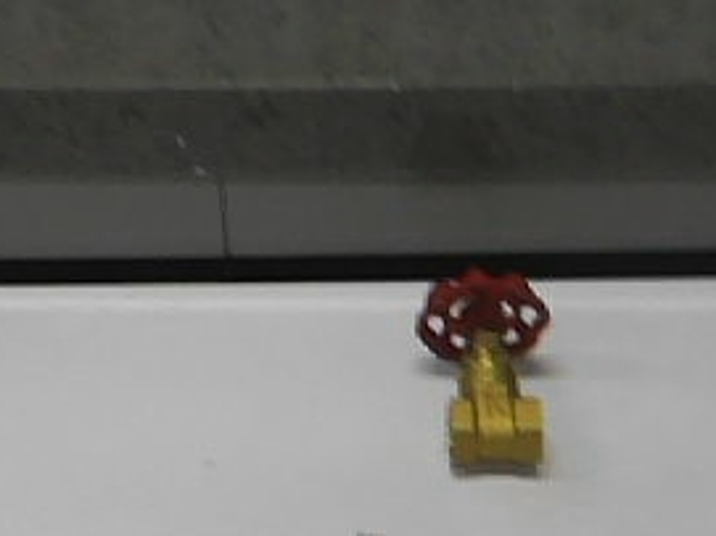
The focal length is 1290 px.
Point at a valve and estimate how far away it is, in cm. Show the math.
Location: (482, 318)
Endpoints: (483, 270), (483, 466)
Span in the image = 466 − 270 = 196 px
Real span ≈ 7.6 cm
Distance from the camera = focal length × real span ÷ span in the image = 1290 × 7.6 ÷ 196 = 50.0 cm
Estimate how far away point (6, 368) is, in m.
0.533
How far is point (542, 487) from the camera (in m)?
0.474
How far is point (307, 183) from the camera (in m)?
0.549
